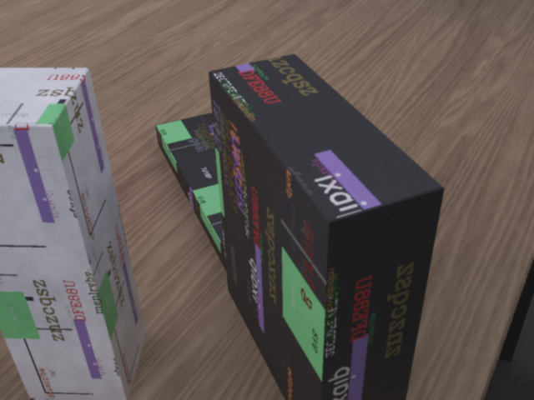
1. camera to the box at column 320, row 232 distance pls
28.7 centimetres
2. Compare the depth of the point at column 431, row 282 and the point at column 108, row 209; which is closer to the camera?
The point at column 108, row 209
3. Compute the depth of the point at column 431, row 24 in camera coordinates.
95.2 centimetres
